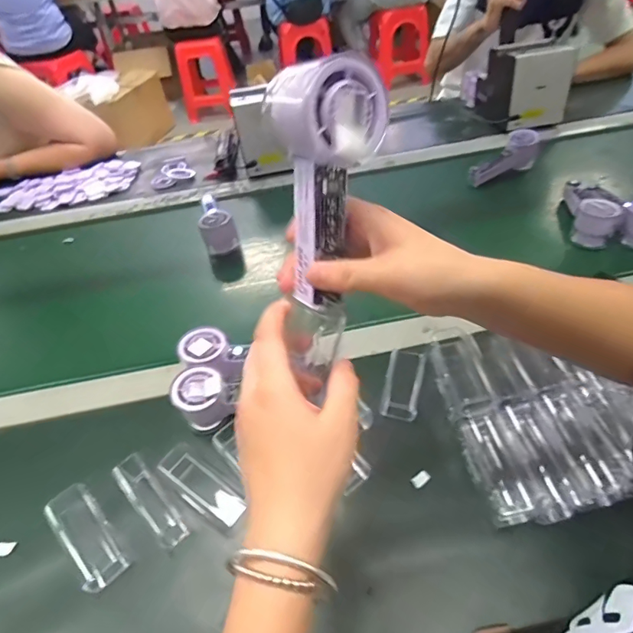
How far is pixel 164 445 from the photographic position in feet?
1.667

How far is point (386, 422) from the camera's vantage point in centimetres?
49.9

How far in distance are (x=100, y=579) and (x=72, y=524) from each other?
0.198ft

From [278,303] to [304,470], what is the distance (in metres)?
0.111

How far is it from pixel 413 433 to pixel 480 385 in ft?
0.298

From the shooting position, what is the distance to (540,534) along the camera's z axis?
1.402 ft

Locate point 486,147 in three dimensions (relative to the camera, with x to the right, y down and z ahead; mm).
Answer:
(356, -355, 913)

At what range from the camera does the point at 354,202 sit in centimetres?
29.5

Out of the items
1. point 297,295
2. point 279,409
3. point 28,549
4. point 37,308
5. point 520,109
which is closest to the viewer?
point 279,409

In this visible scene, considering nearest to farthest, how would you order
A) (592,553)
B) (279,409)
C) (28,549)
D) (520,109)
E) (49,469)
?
1. (279,409)
2. (592,553)
3. (28,549)
4. (49,469)
5. (520,109)

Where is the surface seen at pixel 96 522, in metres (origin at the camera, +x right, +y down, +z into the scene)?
(-0.220, 0.205, 0.452)

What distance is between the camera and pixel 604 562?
40.5 cm

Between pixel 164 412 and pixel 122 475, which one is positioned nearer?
pixel 122 475

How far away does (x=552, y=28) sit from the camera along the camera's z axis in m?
1.181

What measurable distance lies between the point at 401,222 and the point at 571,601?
37.8 centimetres

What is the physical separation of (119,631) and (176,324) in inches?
20.60

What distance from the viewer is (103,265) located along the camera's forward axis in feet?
2.713

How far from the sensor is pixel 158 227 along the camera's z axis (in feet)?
2.819

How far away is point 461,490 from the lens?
0.462 m

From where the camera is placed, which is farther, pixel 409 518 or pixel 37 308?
pixel 37 308

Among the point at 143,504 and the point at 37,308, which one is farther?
the point at 37,308

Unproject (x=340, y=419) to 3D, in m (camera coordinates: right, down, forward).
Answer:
(0.014, 0.061, 0.265)

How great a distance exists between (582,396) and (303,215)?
36.5 centimetres
